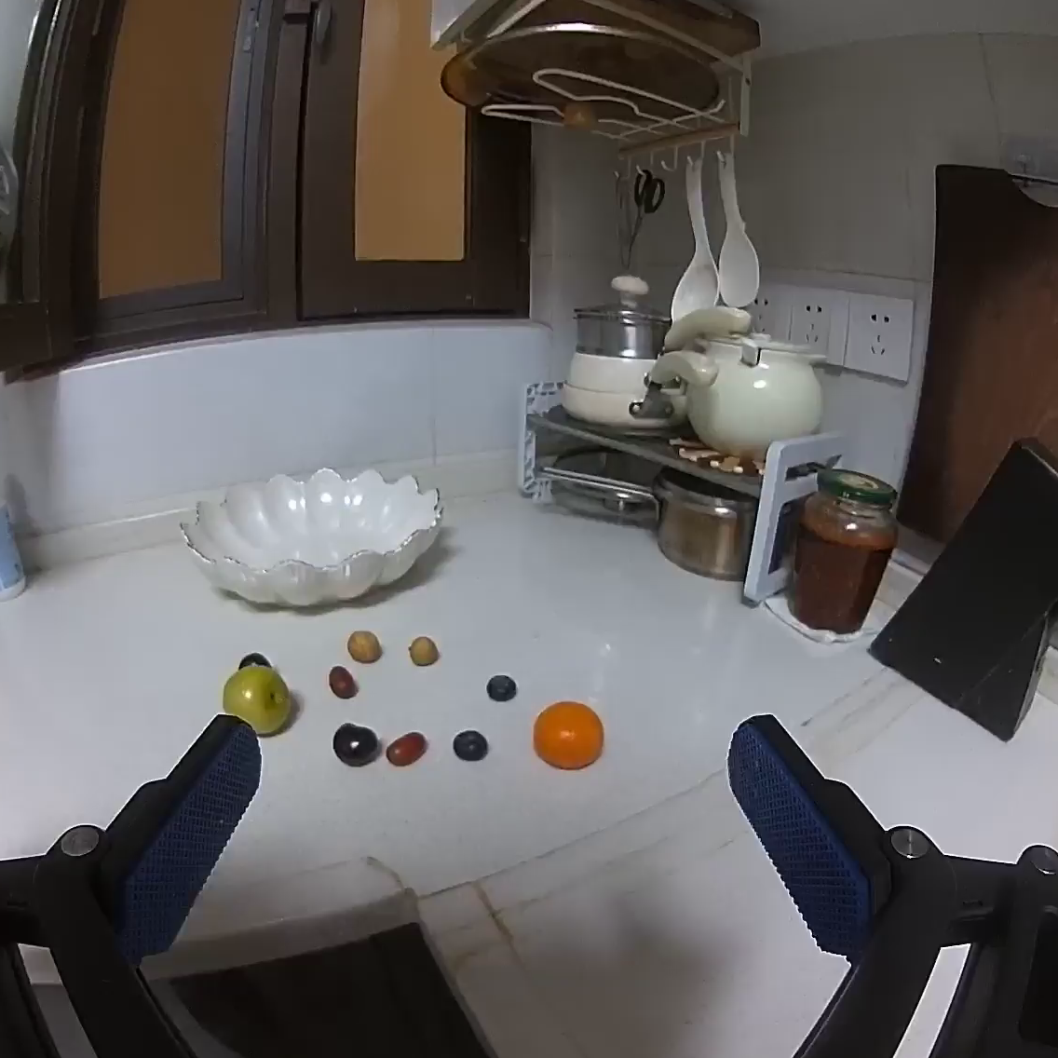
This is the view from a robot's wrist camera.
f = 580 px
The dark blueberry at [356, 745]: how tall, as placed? 2.1 cm
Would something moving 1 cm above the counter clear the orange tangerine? no
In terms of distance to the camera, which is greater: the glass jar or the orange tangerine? the glass jar
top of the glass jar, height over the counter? 14.4 cm
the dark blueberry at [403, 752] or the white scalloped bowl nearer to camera the dark blueberry
